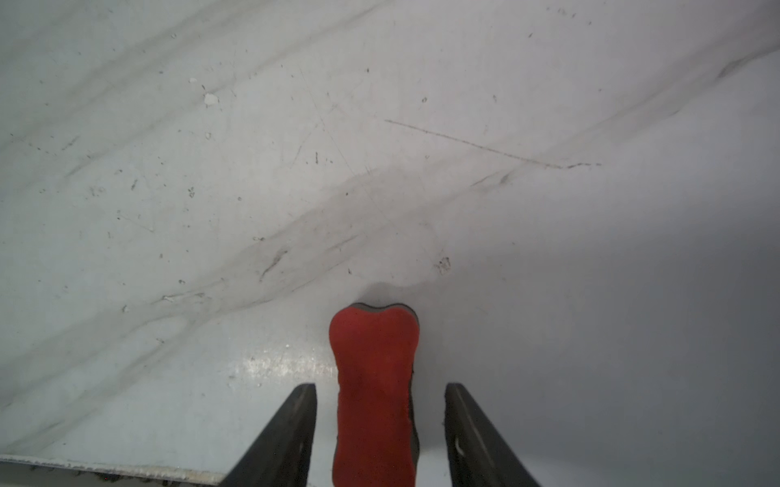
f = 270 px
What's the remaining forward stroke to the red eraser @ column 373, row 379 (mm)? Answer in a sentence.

The along-axis distance from the fingertips to the red eraser @ column 373, row 379 works out to 11 mm.

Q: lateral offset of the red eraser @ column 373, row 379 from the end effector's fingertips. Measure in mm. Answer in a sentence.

Centering the tool tip on the red eraser @ column 373, row 379 calls for a sideways translation of 3 mm left.

